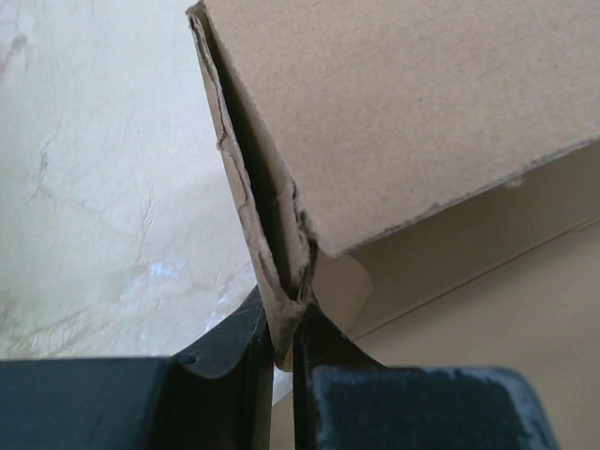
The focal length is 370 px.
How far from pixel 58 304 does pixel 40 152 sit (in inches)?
4.82

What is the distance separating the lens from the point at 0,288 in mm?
246

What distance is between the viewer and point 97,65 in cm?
30.5

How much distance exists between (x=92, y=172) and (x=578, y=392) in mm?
353

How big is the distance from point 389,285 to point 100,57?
30.0cm

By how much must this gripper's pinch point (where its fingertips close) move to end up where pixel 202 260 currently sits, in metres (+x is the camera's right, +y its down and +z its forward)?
(-0.062, -0.003, 0.099)

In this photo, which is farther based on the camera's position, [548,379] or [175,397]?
[548,379]

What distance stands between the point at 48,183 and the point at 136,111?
8.5cm

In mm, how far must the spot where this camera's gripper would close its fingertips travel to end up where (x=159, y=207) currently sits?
153

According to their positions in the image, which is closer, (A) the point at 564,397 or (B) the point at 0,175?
(A) the point at 564,397

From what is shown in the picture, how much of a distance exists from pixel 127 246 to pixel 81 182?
6.6cm

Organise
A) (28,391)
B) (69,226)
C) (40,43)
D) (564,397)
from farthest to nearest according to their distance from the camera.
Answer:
1. (40,43)
2. (69,226)
3. (564,397)
4. (28,391)

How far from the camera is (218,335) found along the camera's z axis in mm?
89

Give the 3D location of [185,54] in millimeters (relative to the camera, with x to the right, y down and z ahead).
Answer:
(-101, -145, 304)

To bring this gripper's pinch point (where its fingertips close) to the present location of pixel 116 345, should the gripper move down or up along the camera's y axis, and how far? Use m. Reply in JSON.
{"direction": "down", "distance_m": 0.051}

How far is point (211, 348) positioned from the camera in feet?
0.263

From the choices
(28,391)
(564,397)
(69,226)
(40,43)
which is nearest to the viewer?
(28,391)

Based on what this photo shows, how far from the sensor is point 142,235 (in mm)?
254

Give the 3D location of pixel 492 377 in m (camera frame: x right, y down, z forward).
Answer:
(0.017, 0.013, 0.033)

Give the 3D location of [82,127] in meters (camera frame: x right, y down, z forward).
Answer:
(-0.177, -0.080, 0.285)

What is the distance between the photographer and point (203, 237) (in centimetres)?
25.2

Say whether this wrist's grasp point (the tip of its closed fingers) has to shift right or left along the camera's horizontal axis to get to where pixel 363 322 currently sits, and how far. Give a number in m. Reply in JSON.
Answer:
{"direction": "right", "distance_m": 0.044}

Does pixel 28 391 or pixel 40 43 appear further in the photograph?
pixel 40 43

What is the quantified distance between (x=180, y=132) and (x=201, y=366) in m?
0.246

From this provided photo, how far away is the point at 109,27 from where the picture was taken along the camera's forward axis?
0.317 metres

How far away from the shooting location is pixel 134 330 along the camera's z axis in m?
0.234

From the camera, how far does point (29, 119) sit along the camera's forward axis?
0.950 feet
